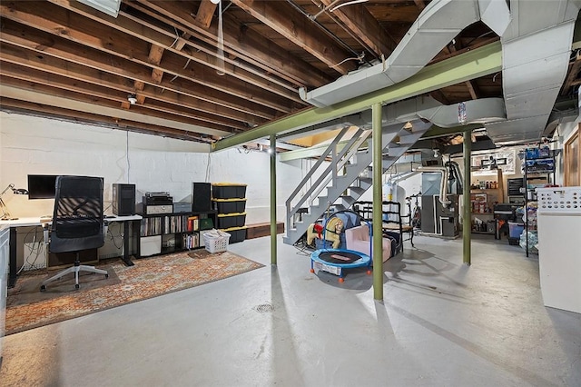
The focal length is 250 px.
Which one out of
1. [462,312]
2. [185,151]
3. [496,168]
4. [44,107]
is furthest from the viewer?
[496,168]

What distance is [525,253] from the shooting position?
479 centimetres

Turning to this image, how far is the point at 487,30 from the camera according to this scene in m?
2.26

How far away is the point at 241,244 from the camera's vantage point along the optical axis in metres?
5.77

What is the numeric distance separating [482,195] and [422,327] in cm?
702

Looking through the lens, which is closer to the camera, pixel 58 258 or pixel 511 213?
pixel 58 258

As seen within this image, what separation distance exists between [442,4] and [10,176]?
587 centimetres

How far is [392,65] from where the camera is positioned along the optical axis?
86.8 inches

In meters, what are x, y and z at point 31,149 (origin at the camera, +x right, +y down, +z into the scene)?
(-4.24, -0.72, 4.01)

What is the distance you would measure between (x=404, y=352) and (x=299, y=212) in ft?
15.0

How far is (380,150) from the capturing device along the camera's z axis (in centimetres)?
288

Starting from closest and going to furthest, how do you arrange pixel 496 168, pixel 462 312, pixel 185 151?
pixel 462 312 → pixel 185 151 → pixel 496 168

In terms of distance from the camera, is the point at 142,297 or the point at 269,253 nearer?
the point at 142,297

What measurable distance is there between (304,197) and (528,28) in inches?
145

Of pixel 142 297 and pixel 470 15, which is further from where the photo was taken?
pixel 142 297

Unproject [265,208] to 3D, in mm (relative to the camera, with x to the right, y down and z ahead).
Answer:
(-757, 454, 7434)

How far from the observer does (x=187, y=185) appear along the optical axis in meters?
5.86

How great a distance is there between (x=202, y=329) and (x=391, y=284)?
7.72ft

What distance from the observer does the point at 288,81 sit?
10.1 feet

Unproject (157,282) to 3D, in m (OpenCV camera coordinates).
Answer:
(-1.83, 1.22, 3.37)

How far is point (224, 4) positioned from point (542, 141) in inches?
234

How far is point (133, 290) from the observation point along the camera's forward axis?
3.09 meters

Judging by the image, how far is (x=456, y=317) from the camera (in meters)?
2.37
